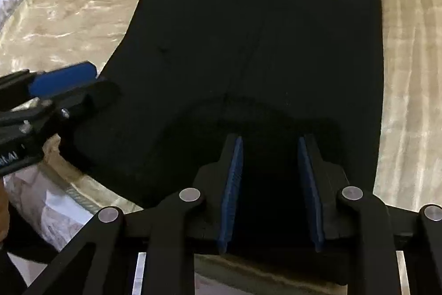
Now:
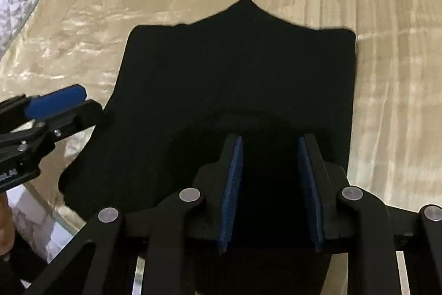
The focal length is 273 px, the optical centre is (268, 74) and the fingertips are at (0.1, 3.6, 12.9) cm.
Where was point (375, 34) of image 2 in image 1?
out of view
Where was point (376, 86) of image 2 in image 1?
[403, 31]
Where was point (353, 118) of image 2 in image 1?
[384, 58]
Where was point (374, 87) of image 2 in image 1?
[400, 31]
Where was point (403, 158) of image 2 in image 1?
[437, 93]
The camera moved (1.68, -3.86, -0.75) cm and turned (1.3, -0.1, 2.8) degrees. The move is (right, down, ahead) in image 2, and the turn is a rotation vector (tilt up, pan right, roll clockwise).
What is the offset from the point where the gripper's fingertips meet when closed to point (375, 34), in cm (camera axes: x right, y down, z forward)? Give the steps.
In image 1: out of view, so can't triangulate
Depth by eye ≈ 20.5 cm
Right of the camera ≈ 8.6 cm
Down from the camera ≈ -3.2 cm
From the fingertips = (right, down, depth) - fingertips = (8.6, -3.2, 20.5) - (0.1, 3.6, 12.9) = (8.5, -6.8, 7.6) cm
If I closed now, would that point be between the fingertips? no
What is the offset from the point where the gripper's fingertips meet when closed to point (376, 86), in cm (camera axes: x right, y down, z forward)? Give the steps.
In image 1: (403, 31)
Lens distortion: too large to triangulate
Depth by eye ≈ 17.4 cm
Right of the camera ≈ 7.3 cm
Down from the camera ≈ 0.9 cm
From the fingertips = (right, down, depth) - fingertips = (7.3, 0.9, 17.4) - (0.1, 3.6, 12.9) = (7.2, -2.7, 4.5) cm
If I closed now, would that point be between the fingertips? no
